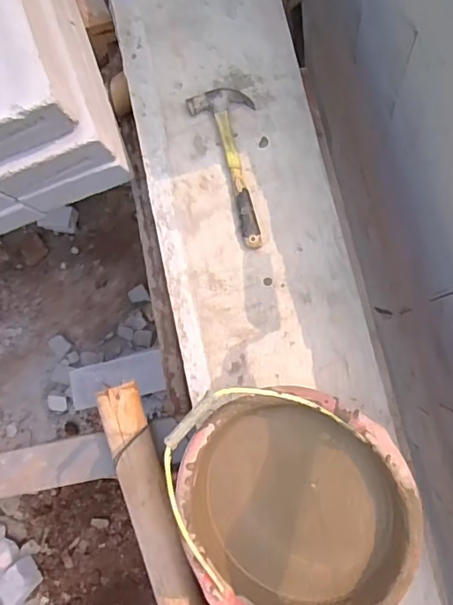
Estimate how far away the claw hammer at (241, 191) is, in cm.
84.7
